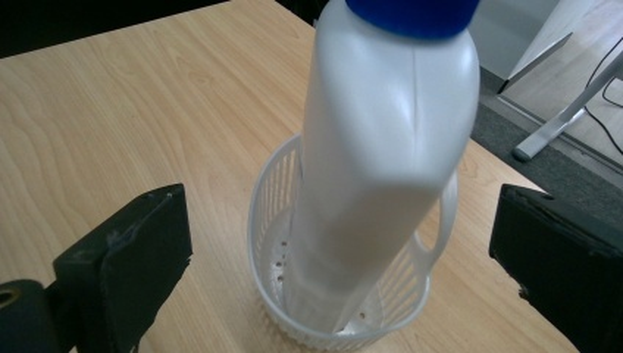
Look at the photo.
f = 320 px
Estimate the distance from the camera to pixel (184, 30). Answer in cm. Use a full sentence.
Looking through the camera, pixel (184, 30) is about 45.6 centimeters away.
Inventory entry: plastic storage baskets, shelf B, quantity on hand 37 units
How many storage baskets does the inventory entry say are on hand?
The entry lists 37 units on hand.
I'm trying to figure out how much farther back the basket at (272, 214) is than the bottle at (382, 147). Any idea? Answer in cm. Use a full sentence.
The depth of the basket at (272, 214) exceeds that of the bottle at (382, 147) by 14.6 centimeters.
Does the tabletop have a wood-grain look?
Yes, it does.
Which is farther out, pixel (33, 261) or pixel (93, 112)? Use a full sentence.
Of pixel (33, 261) and pixel (93, 112), the more distant from the viewpoint is pixel (93, 112).
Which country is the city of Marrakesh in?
Marrakesh is in Morocco.
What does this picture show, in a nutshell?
It shows a robot gripper's view of a blue-capped white bottle sitting in a white plastic basket on a table.
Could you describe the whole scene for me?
A white plastic bottle with a blue cap stands in a white slotted basket on a light wood-grain table. Two dark gripper fingers reach in from the left and right sides. Beyond the table there is grey flooring, a metal leg and a black cable.
